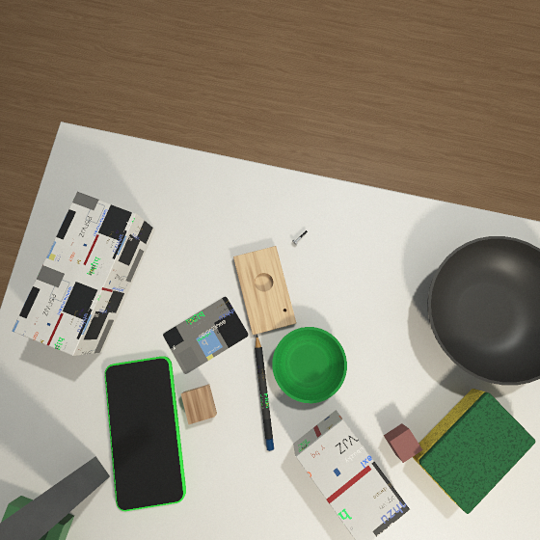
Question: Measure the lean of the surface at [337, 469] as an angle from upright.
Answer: 90 deg

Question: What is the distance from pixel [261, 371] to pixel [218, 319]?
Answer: 8 centimetres

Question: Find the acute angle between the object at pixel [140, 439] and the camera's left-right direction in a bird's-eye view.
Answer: 81 deg

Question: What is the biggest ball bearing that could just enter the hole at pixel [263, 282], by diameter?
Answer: 2 centimetres

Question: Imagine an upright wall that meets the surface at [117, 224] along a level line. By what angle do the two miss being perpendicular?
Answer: 0 deg

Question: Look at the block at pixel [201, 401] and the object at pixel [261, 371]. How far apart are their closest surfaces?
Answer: 5 centimetres

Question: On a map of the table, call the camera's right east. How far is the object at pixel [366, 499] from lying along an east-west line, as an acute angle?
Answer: 53 deg

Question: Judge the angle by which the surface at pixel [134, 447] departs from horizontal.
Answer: 0 deg

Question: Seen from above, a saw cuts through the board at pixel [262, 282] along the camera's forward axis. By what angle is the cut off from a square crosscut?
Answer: 76 deg

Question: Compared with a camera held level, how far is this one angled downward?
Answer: 81 deg

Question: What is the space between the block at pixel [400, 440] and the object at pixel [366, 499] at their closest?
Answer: 2 centimetres

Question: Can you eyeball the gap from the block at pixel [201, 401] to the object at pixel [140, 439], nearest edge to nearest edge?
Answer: 1 centimetre

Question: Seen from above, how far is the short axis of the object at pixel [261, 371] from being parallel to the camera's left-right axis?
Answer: 3 deg

